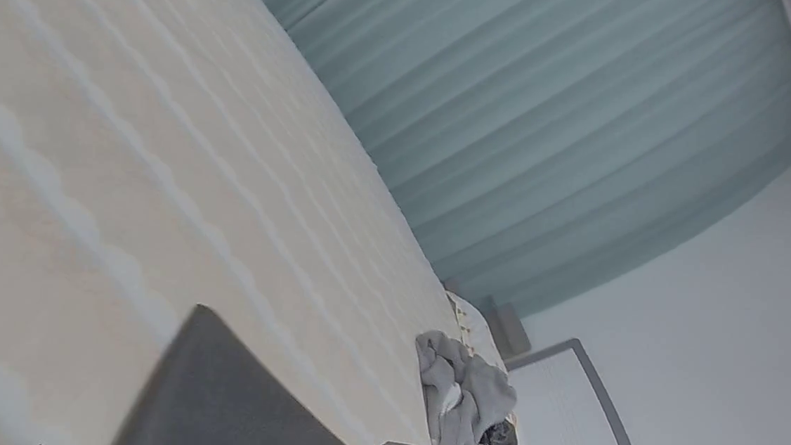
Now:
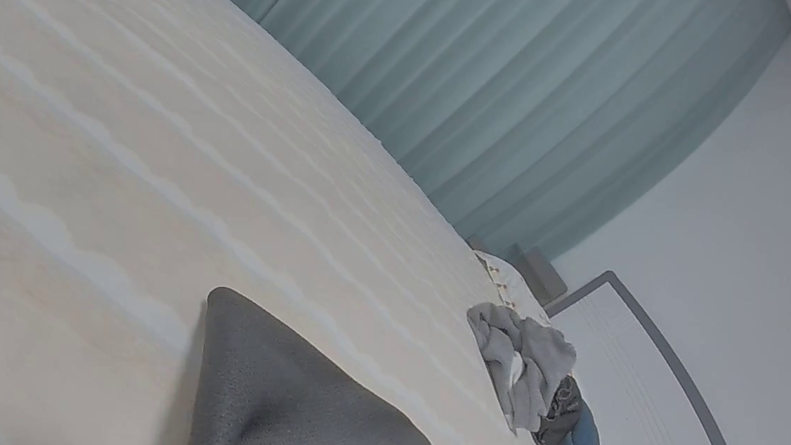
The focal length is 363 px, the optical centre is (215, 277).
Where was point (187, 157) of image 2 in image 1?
[155, 111]
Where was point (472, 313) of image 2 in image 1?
[421, 338]
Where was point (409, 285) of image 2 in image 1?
[356, 288]
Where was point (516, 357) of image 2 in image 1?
[455, 387]
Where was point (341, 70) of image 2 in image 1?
[355, 93]
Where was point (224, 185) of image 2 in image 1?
[184, 142]
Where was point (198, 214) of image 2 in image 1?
[148, 156]
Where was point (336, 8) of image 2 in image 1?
[363, 31]
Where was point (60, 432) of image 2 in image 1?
out of view
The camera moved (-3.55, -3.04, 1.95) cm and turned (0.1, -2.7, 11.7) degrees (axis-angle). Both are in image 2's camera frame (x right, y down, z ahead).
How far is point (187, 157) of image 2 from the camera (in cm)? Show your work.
Same point in image 1: (155, 111)
Lens distortion: too large to triangulate
Depth by eye ≈ 22.4 cm
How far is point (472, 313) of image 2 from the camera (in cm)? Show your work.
Same point in image 1: (421, 338)
Lens distortion: too large to triangulate
Depth by eye ≈ 52.0 cm
